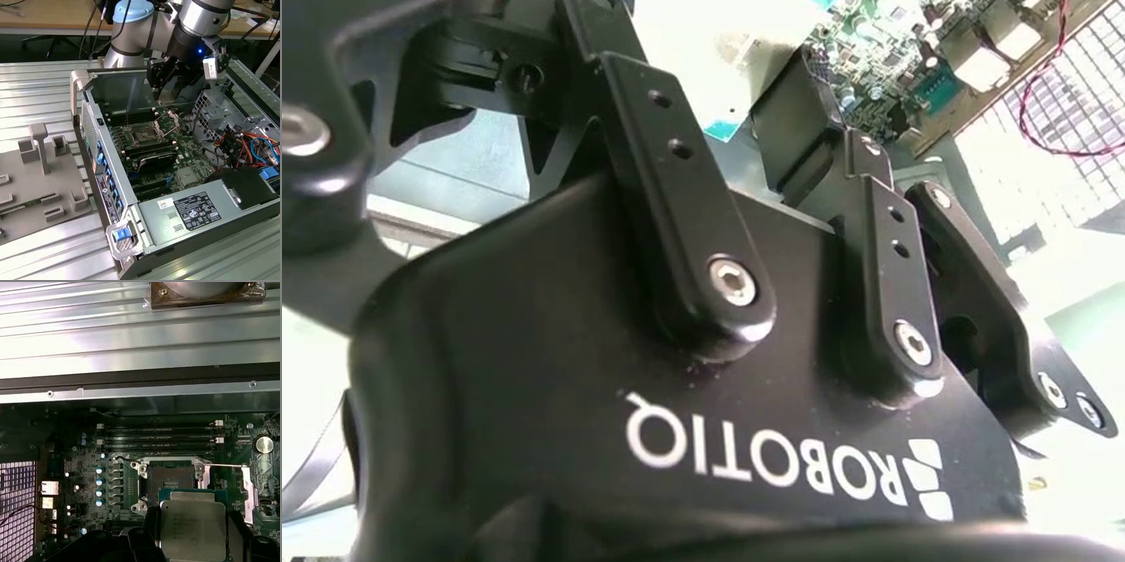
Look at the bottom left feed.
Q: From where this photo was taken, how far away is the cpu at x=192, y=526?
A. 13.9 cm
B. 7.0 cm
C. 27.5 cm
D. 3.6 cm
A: A.
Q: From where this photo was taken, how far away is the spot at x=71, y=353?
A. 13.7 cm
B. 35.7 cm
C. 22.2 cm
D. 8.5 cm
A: B.
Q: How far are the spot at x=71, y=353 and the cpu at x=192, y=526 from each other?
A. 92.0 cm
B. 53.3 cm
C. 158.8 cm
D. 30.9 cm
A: D.
